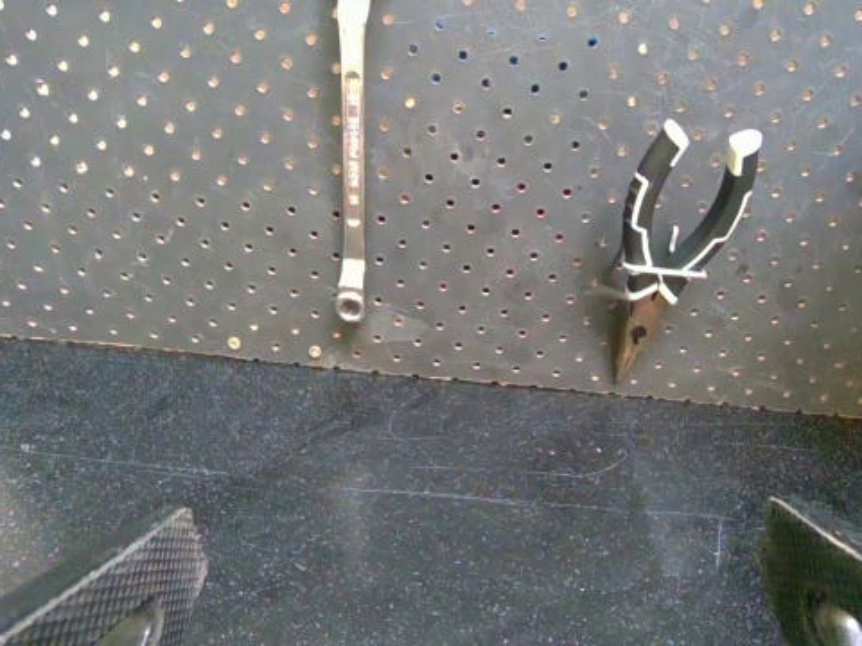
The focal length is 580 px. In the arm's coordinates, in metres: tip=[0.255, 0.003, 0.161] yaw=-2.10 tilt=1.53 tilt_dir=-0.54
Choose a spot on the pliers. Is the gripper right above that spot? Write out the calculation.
Pliers: at (640, 219)
Where the gripper would land: below the picture
Error right in the picture ~ 0.078 m
Error up in the picture ~ 0.230 m
Picture right, in the arm's axes = (cos(yaw), sin(yaw)) = (cos(-2.10), sin(-2.10)) = (-0.505, -0.863)
Picture up, in the arm's axes = (-sin(yaw), cos(yaw)) = (0.863, -0.505)
Move = error right * picture right + error up * picture up = 0.078 * (-0.505, -0.863) + 0.230 * (0.863, -0.505) = (0.159, -0.183) m
Goal = tip + move = (0.255, 0.003) + (0.159, -0.183) = (0.414, -0.180) m
Distance to move = sqrt(0.159**2 + (-0.183)**2) = 0.242 m
Lined up (within 0.02 m)? 0.242 >= 0.02, so no
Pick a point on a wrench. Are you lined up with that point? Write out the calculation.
Wrench: at (347, 162)
Where the gripper would land: below the picture
Error right in the picture ~ -0.078 m
Error up in the picture ~ 0.239 m
Picture right, in the arm's axes = (cos(yaw), sin(yaw)) = (cos(-2.10), sin(-2.10)) = (-0.505, -0.863)
Picture up, in the arm's axes = (-sin(yaw), cos(yaw)) = (0.863, -0.505)
Move = error right * picture right + error up * picture up = -0.078 * (-0.505, -0.863) + 0.239 * (0.863, -0.505) = (0.246, -0.053) m
Goal = tip + move = (0.255, 0.003) + (0.246, -0.053) = (0.501, -0.050) m
Distance to move = sqrt(0.246**2 + (-0.053)**2) = 0.252 m
Lined up (within 0.02 m)? 0.252 >= 0.02, so no
